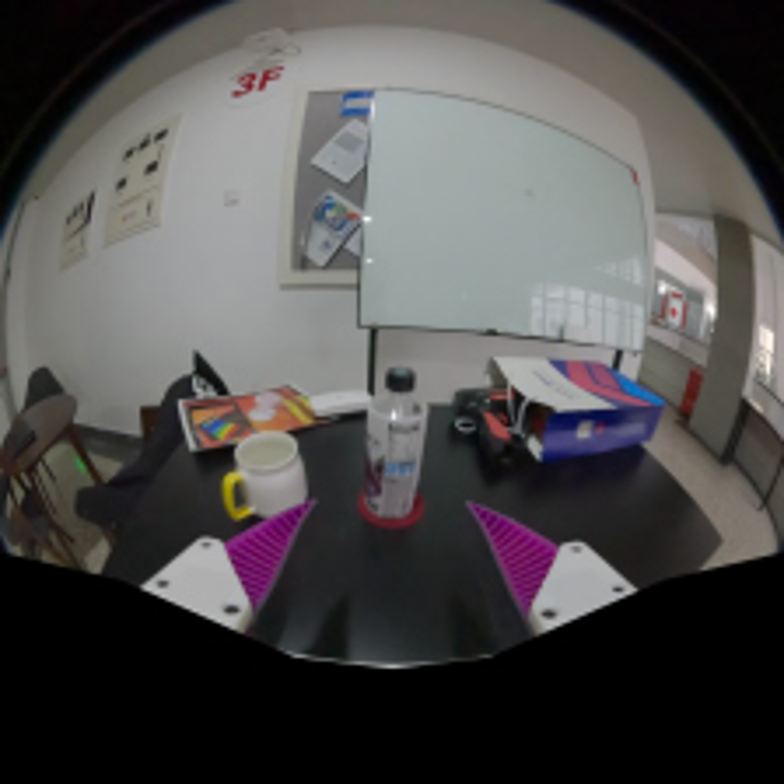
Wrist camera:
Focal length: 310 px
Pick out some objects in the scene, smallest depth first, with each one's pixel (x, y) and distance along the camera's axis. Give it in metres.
1. clear plastic bottle: [397, 421], 0.304 m
2. white mug: [271, 467], 0.316 m
3. red round coaster: [414, 516], 0.371 m
4. blue cardboard box: [572, 407], 0.468 m
5. colorful magazine: [218, 421], 0.538 m
6. whiteboard: [477, 218], 0.810 m
7. framed wall poster: [327, 159], 0.994 m
8. gray bulletin board: [295, 201], 1.066 m

